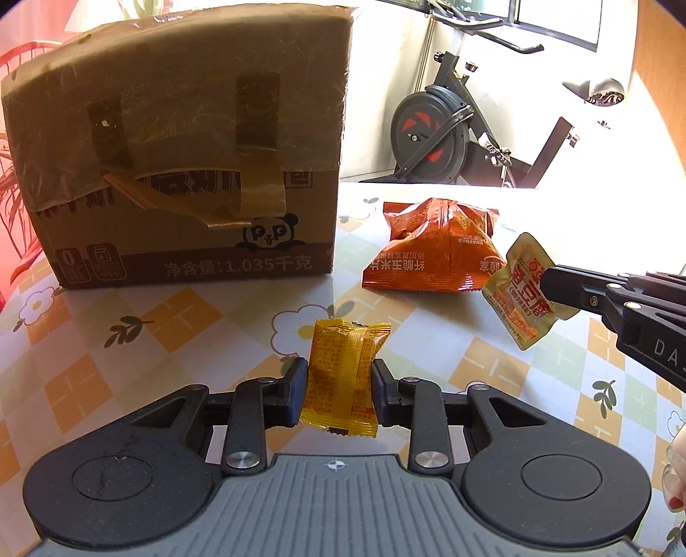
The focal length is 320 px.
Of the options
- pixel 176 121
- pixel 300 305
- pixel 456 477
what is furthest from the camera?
pixel 300 305

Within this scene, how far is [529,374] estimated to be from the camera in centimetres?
21.6

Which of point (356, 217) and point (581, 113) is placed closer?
point (356, 217)

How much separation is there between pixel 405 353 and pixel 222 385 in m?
0.13

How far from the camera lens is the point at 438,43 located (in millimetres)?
1271

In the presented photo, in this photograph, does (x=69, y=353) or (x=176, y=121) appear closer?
(x=176, y=121)

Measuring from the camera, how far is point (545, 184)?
98.5cm

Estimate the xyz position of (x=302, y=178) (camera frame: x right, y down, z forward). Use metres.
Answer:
(-0.024, -0.080, 0.221)

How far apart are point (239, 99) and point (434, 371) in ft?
0.75

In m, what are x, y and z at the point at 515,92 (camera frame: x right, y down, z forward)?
(0.818, -0.904, 1.095)

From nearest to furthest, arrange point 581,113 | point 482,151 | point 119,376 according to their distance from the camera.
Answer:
point 119,376
point 581,113
point 482,151

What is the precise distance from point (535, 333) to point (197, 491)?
22.4 cm

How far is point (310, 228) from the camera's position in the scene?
0.825ft

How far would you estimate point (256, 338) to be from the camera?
0.764ft

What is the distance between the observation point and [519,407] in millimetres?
78

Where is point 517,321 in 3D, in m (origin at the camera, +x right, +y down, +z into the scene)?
(0.132, 0.023, 0.207)

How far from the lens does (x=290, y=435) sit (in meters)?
0.18

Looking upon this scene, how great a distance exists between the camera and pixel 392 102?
4.884ft

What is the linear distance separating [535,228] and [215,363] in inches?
17.29

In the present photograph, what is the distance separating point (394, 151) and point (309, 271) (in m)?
1.47

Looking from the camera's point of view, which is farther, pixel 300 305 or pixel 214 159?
pixel 300 305

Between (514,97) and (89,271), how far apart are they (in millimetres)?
1618

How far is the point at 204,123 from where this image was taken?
17.8cm
